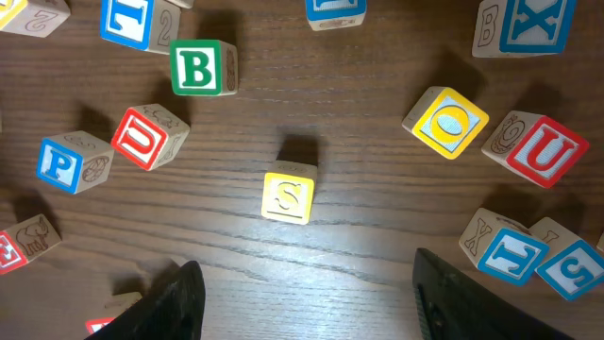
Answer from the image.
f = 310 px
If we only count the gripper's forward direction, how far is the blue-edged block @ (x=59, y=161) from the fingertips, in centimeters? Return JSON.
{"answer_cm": 10.9}
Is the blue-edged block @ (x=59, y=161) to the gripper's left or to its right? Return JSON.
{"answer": "left"}
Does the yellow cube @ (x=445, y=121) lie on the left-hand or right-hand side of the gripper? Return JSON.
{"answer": "right"}
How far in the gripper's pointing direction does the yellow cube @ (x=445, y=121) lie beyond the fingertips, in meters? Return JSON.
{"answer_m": 0.087}
